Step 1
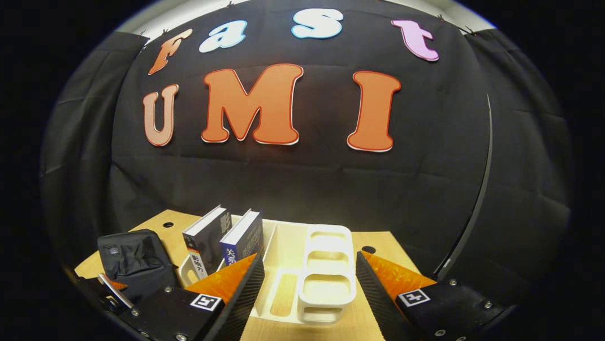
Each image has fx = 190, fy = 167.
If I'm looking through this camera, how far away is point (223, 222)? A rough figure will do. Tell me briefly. In camera coordinates, point (223, 222) has a depth of 356 mm.
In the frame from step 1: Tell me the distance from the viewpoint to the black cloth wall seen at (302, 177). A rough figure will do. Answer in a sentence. The z-distance from the camera to the black cloth wall seen at (302, 177) is 585 mm.
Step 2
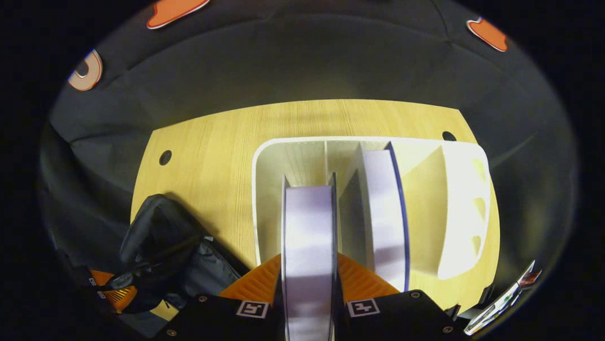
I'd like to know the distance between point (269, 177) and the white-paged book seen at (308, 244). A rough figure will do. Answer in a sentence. A string stretched from point (269, 177) to the white-paged book seen at (308, 244) would measure 159 mm.
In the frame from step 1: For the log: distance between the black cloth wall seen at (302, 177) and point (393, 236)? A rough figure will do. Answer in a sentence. The vector from the black cloth wall seen at (302, 177) to point (393, 236) has a length of 438 mm.
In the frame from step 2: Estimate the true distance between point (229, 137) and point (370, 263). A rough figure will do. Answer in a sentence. A straight line from point (229, 137) to point (370, 263) would be 434 mm long.
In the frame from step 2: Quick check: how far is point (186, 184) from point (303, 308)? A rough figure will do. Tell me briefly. Between point (186, 184) and point (303, 308), the distance is 435 mm.
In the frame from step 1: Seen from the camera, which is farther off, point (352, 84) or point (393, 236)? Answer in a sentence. Measured from the camera, the farther of point (352, 84) and point (393, 236) is point (393, 236).
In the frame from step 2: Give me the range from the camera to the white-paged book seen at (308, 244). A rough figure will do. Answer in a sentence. The estimated depth of the white-paged book seen at (308, 244) from the camera is 104 mm.
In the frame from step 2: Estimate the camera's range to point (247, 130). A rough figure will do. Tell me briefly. The image puts point (247, 130) at a depth of 435 mm.
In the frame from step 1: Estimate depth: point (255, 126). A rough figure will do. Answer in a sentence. The estimated depth of point (255, 126) from the camera is 542 mm.
